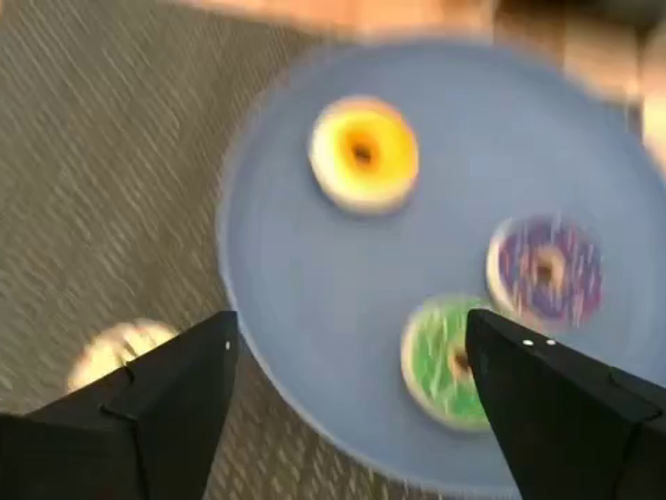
Which sits in front relative to the camera, the surface at 382,150 or the surface at 237,428?
the surface at 237,428

Order the surface at 276,479 and the surface at 169,131 by distance to the camera: which is closest?
the surface at 276,479

Could you check if the surface at 103,342 is closer to the camera than 8 cm? (Y/N)
N

Less than 8 cm from the camera: is that where the surface at 515,271 is? (Y/N)
N

The surface at 154,290 — depth?
about 17.2 cm

How far apart, point to point, are the surface at 515,271 and the surface at 382,150?
about 7.4 cm

